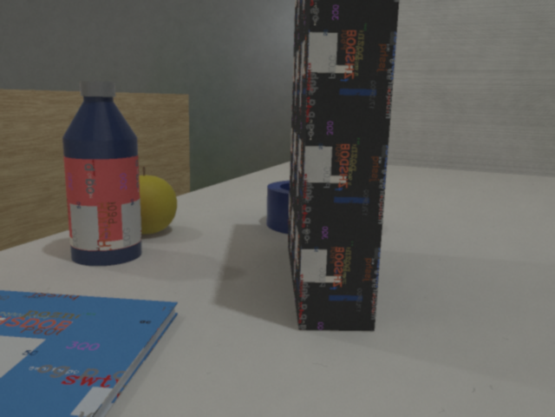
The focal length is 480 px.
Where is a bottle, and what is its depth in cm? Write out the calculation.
Position in the image: (101, 181)
Edge pixels: (97, 82), (105, 265)
Span in pixels = √((105 - 97)² + (265 - 82)²) = 183 px
True span ≈ 16.4 cm
Depth = focal length × true span / span in pixels = 480 × 16.4 / 183 = 43.0 cm
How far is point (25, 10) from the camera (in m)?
3.208
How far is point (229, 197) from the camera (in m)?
0.757
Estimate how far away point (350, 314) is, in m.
0.328
